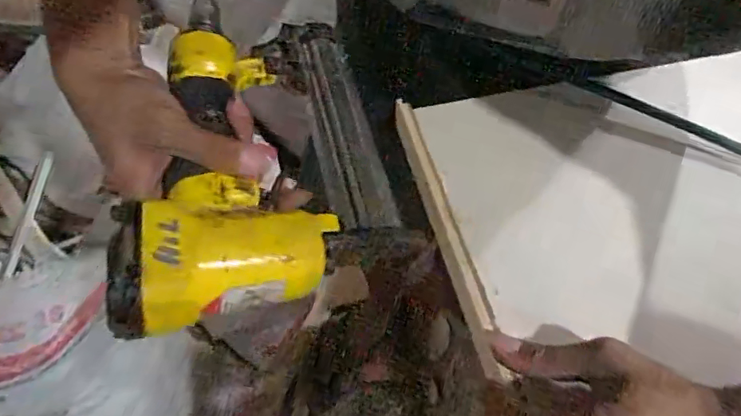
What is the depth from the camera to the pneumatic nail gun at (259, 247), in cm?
33.7
